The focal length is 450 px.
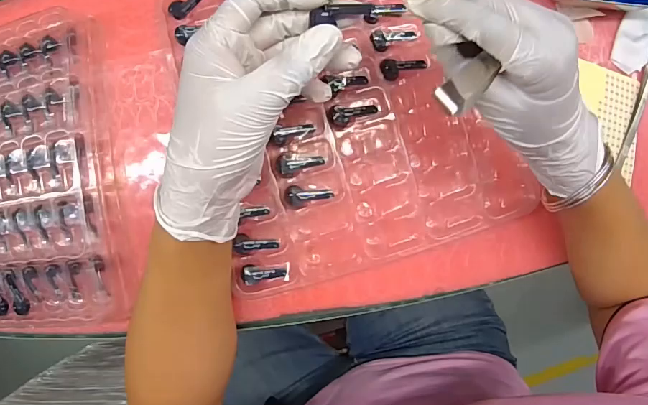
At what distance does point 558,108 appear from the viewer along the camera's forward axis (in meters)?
0.21

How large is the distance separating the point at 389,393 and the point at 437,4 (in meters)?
0.37

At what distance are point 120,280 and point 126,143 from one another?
0.11 m

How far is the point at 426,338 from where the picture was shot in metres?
0.53

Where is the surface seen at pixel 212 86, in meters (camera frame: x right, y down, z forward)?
(-0.058, -0.060, 0.221)

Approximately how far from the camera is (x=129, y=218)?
1.107 ft

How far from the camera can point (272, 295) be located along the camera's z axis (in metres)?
0.35

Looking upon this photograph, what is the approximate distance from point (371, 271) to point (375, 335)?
255 millimetres

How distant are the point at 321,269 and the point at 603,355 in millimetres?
247

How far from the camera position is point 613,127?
35.1 centimetres

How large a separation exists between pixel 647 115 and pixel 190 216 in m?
0.42

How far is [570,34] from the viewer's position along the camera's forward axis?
19.6 cm

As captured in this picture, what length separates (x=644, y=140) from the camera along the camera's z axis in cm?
35.3

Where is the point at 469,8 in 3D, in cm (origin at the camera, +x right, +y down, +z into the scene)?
(7.4, -9.4, 19.8)

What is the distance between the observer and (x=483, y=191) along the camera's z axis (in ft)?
1.09

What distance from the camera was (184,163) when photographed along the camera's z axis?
0.749 feet

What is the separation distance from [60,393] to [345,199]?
514 millimetres

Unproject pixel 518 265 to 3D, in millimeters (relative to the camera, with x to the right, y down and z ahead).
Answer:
(168, 56, 356)
